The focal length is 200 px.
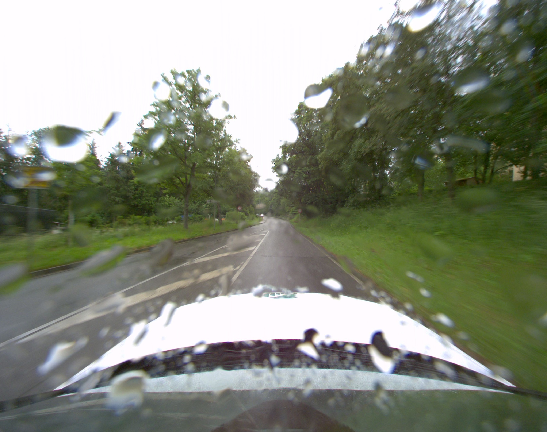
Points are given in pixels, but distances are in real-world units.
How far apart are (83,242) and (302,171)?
25184mm

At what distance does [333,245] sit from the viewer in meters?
9.41

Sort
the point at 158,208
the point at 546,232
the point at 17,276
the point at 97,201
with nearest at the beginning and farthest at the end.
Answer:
the point at 546,232 < the point at 17,276 < the point at 158,208 < the point at 97,201

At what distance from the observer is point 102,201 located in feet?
148

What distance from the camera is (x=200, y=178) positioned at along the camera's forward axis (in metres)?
21.2

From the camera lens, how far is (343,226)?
18.7 meters

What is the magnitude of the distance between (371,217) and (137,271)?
45.2 feet

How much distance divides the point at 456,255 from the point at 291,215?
6617cm

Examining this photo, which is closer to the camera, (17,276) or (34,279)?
(17,276)

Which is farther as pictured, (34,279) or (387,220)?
(387,220)

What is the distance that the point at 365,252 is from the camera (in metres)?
7.47

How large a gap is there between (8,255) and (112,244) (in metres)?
3.19

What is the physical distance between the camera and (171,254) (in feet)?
27.2

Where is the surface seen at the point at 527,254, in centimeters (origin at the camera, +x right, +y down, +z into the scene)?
(530, 84, 434)

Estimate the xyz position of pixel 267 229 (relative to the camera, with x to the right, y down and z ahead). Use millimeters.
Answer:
(-1306, 1831, 26042)

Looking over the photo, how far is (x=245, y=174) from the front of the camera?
1097 inches

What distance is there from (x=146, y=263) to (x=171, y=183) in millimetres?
11649

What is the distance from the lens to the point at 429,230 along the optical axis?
762cm

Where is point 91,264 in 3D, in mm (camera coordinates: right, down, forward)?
(-6311, 1678, 6969)

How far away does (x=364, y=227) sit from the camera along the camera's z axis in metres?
13.8

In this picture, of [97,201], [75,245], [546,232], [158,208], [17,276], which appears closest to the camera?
[546,232]

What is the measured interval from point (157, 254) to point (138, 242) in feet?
7.41

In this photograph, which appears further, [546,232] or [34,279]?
[34,279]
